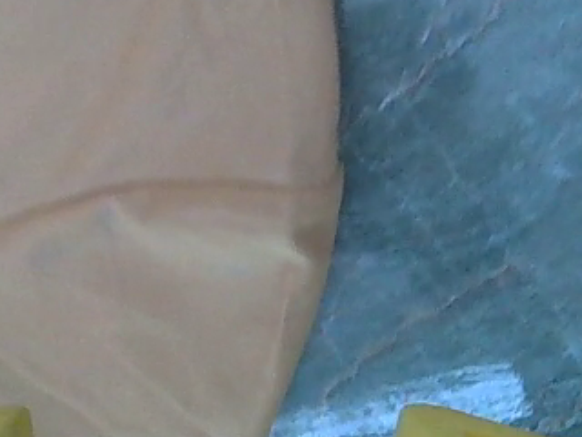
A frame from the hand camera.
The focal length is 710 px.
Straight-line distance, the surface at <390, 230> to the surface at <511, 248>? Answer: Approximately 2.8 centimeters.
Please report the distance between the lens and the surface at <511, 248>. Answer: Estimated at 17.2 centimeters.
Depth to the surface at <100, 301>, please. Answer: Its depth is about 19.2 centimeters.
